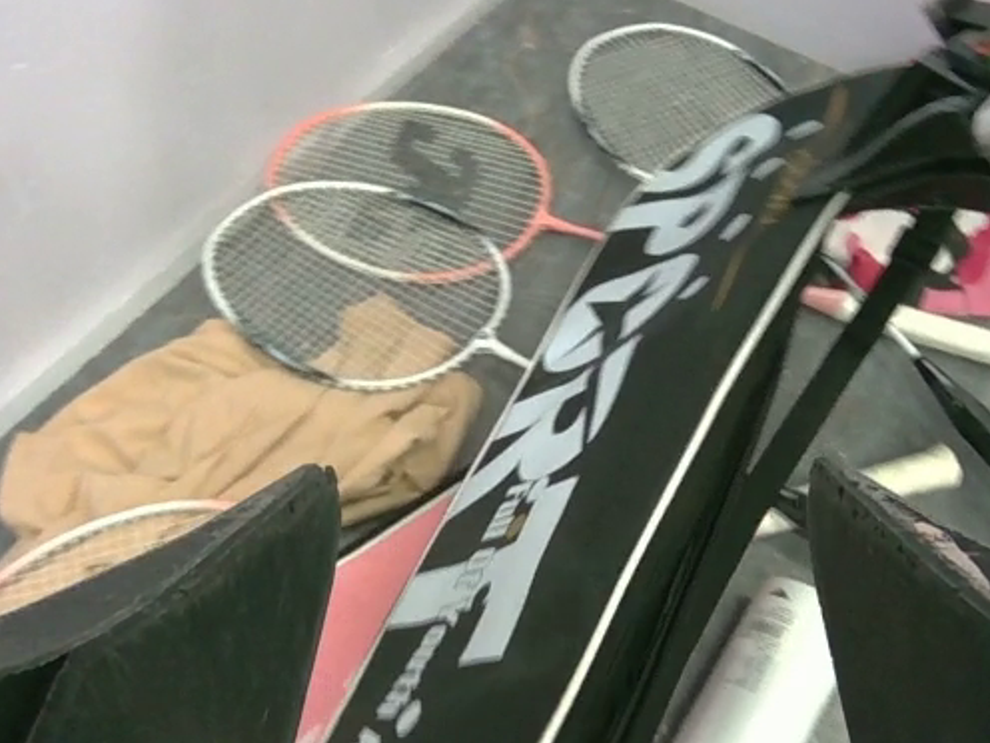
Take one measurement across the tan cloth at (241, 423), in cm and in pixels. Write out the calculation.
True span ~ 30.7 cm
Edge pixels: (13, 442), (477, 405)
Span in the image = sqrt((477 - 13)**2 + (442 - 405)**2) = 465 px
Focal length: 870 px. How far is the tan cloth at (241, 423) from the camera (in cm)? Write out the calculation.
Depth = focal length * true span / span in the image = 870 * 30.7 / 465 = 57.4 cm
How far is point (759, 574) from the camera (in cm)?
58.3
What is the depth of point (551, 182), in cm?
75.7
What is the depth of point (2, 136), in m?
0.536
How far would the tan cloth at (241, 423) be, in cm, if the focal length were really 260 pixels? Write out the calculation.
Depth = focal length * true span / span in the image = 260 * 30.7 / 465 = 17.2 cm
